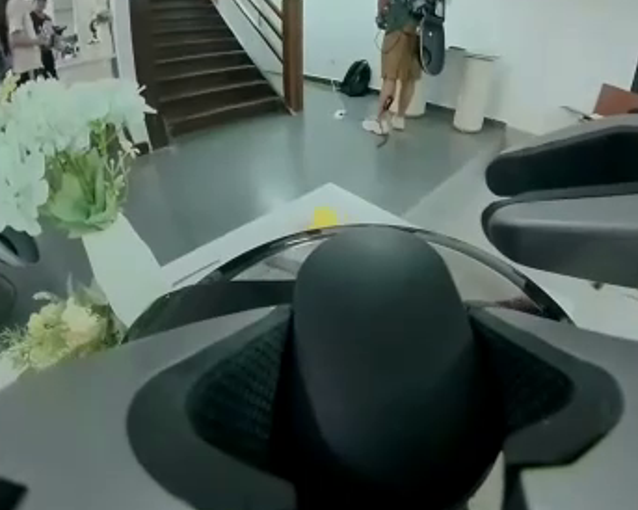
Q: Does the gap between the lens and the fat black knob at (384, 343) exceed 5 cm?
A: yes
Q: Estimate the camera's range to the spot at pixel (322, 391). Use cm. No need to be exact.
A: 10 cm
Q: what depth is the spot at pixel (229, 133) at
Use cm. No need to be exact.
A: 221 cm
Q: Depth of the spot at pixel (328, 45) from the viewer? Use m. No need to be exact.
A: 3.17 m
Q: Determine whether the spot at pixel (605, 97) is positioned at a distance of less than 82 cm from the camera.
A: no
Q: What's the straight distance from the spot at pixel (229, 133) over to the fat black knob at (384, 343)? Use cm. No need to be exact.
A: 247 cm
